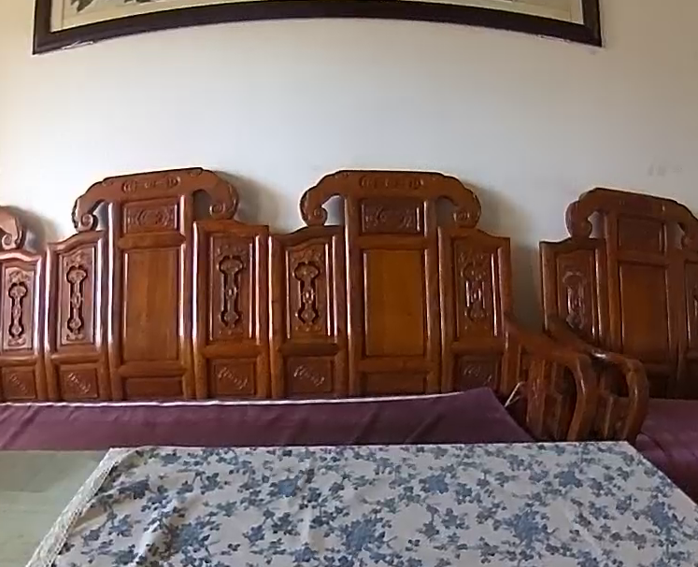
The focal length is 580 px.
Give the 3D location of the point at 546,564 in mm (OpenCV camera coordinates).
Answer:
(253, 337, 625)

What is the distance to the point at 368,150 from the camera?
67.67 inches

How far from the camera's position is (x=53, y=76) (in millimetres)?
1649

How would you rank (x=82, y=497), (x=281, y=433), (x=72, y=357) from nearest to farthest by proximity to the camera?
(x=82, y=497) → (x=281, y=433) → (x=72, y=357)

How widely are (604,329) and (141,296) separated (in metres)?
1.411

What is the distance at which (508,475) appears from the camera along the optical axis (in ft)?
2.862

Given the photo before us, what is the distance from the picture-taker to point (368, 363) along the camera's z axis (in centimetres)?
164.0

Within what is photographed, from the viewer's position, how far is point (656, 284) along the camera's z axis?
5.555ft

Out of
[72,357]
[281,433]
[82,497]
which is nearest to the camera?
[82,497]

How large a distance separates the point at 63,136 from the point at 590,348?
1.671m

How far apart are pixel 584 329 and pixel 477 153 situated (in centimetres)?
62.6

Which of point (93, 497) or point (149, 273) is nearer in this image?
point (93, 497)

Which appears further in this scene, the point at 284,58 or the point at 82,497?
the point at 284,58

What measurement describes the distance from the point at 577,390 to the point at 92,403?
4.310ft

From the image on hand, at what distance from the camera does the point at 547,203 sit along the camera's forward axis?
174.6 cm

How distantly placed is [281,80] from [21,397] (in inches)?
50.12

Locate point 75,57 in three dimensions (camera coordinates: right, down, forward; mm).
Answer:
(-861, -798, 1646)

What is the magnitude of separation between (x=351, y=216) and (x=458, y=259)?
0.333 m

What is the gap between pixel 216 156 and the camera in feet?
5.593

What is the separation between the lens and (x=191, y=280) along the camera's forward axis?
65.08 inches

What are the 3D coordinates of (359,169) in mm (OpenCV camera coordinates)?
(32, -348, 1723)

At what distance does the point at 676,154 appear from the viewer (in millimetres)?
1738
